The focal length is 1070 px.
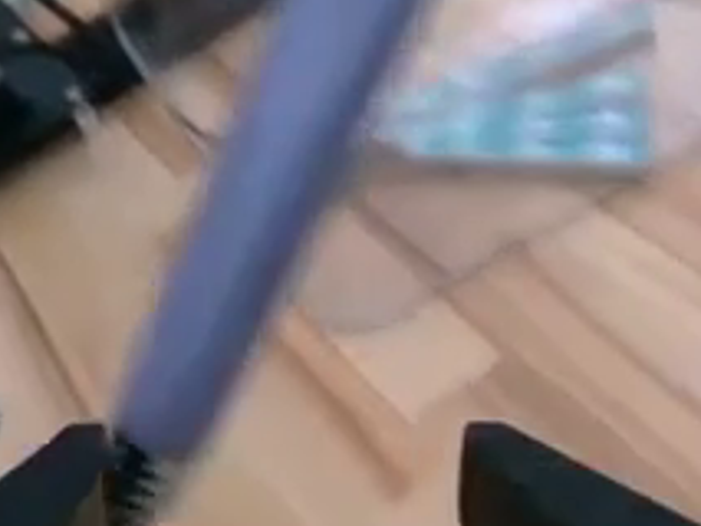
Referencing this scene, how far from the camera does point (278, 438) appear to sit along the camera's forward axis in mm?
392

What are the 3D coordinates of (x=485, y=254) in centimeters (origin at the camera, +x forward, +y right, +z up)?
(43.1, 5.1, 0.3)

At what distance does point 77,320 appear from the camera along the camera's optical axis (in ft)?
1.549

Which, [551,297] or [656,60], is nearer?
[551,297]

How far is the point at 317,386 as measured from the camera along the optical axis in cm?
40.6

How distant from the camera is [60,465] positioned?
0.291ft

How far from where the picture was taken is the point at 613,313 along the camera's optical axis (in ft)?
1.291

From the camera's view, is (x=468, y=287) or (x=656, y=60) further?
(x=656, y=60)

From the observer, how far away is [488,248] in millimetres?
432

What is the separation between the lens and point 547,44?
0.510 metres

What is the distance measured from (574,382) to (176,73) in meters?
0.325

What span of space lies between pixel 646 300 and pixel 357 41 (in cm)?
31.1

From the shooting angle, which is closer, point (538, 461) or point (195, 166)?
point (538, 461)

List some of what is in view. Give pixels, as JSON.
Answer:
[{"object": "blue handle", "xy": [307, 113]}]

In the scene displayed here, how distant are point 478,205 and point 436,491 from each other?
138 millimetres

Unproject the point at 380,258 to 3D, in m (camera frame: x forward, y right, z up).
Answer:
(0.446, 0.010, 0.002)

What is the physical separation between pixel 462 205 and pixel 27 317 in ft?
0.671

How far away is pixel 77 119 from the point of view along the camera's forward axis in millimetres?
582
